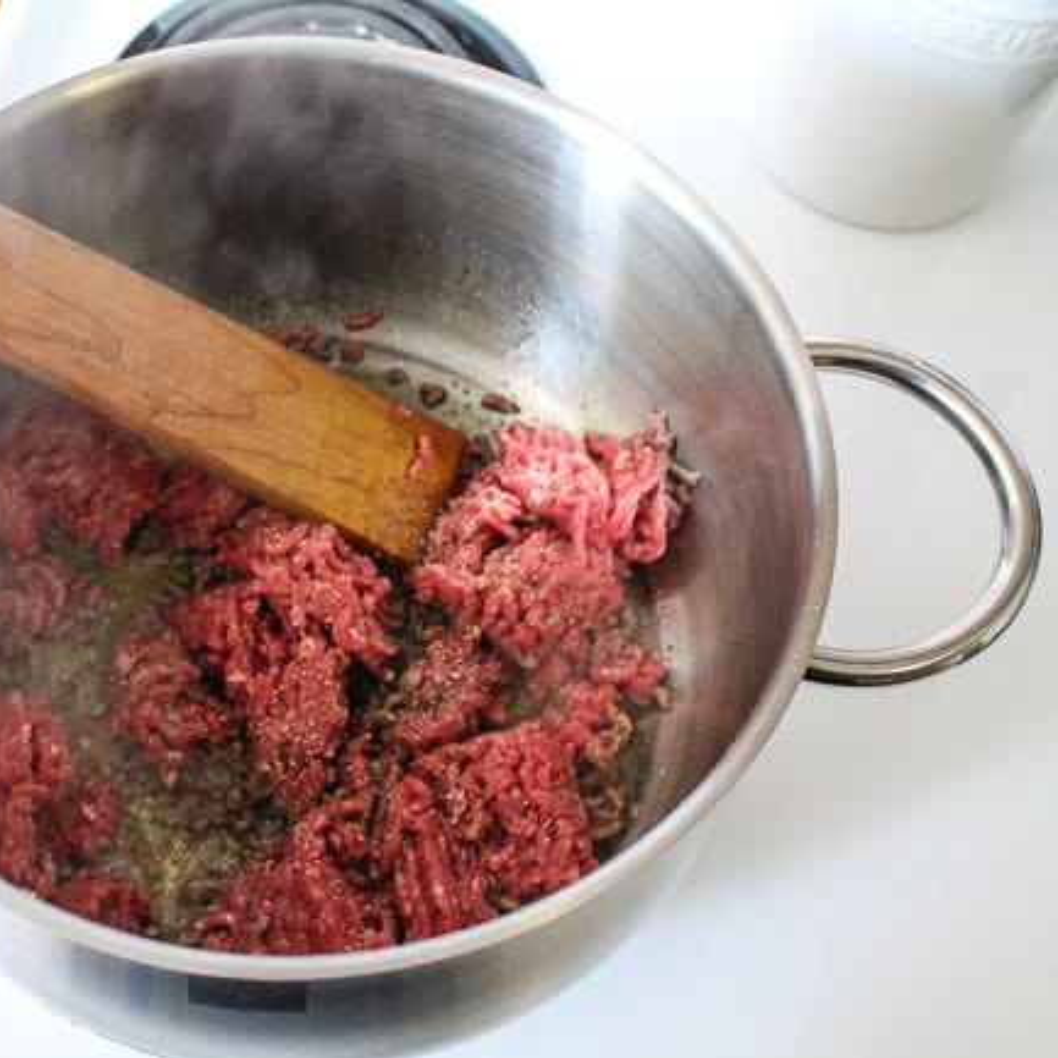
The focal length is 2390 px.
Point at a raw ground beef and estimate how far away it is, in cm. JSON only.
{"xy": [294, 690], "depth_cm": 57.7}
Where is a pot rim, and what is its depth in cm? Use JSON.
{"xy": [460, 939], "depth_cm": 45.7}
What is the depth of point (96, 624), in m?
0.606
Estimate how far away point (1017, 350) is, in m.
0.620
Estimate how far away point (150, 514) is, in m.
0.622
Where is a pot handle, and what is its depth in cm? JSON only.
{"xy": [1010, 521], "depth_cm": 51.8}
